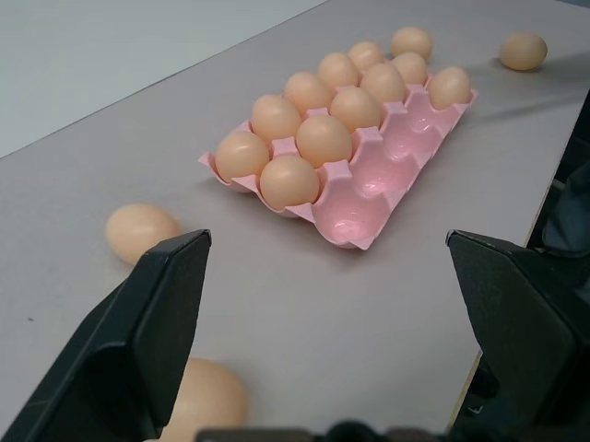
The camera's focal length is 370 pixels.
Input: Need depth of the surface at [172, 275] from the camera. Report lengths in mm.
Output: approximately 73mm
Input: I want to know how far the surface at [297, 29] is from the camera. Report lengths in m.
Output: approximately 0.470m
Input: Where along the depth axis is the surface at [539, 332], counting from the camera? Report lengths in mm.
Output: approximately 67mm
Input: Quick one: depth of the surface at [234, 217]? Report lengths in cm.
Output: approximately 25.4cm
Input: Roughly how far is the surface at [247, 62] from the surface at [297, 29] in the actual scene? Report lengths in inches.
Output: approximately 4.4in
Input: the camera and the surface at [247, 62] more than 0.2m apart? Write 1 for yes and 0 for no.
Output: 1
